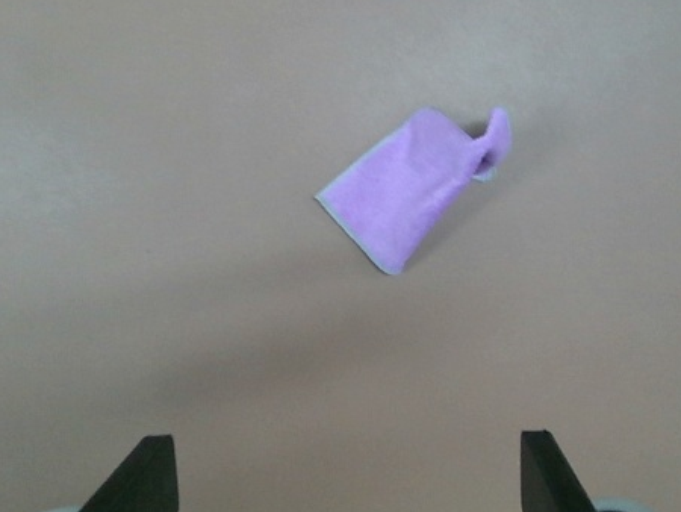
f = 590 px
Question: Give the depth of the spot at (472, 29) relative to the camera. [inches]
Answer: Roughly 23 in from the viewpoint.

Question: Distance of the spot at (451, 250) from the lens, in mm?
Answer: Roughly 634 mm from the viewpoint.

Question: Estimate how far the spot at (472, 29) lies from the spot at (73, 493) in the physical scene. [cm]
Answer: I'd say 70 cm.

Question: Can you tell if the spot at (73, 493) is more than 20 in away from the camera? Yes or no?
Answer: yes

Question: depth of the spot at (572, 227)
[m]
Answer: 0.62 m.

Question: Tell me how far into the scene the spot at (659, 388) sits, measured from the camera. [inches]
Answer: Around 25 in.

